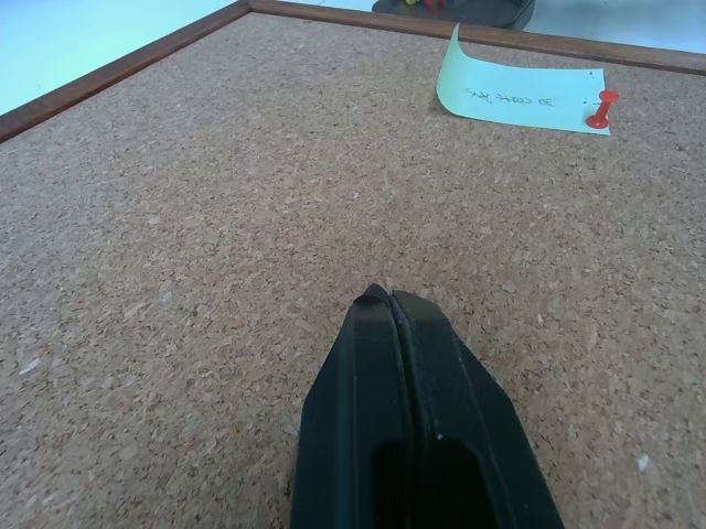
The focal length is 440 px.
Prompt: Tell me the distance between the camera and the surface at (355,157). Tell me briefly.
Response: That's 6.0 inches.

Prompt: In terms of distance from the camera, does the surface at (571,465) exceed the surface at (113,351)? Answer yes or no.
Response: No

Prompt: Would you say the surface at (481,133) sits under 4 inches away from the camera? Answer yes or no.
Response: No

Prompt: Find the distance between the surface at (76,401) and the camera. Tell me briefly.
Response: Maybe 3.7 inches.

